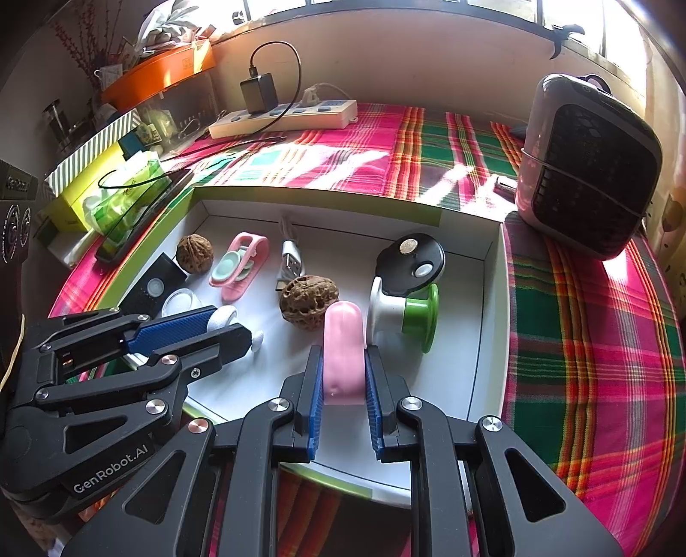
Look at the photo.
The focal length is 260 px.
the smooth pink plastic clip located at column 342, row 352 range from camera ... 10.9 centimeters
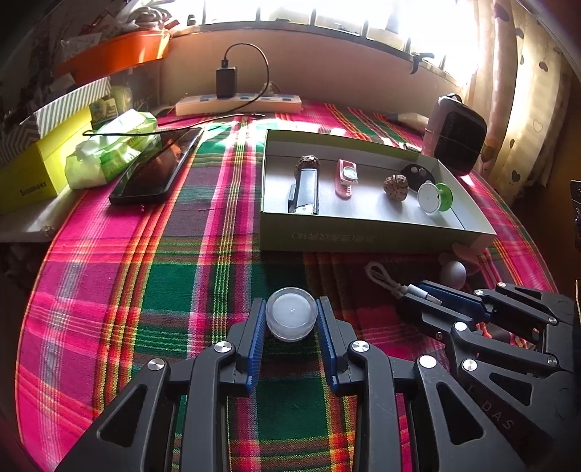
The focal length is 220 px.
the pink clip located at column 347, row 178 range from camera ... 19.7 centimeters
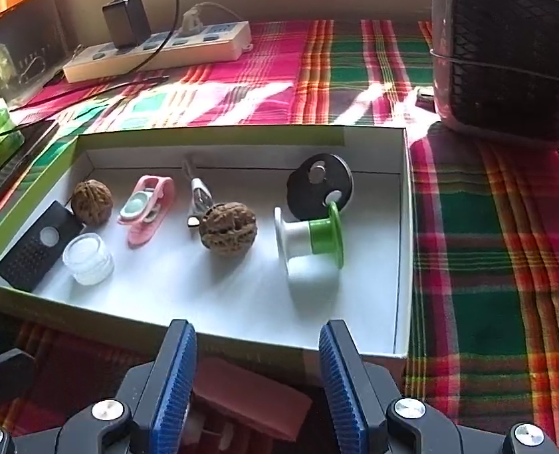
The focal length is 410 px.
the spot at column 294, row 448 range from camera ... 14.8 centimeters
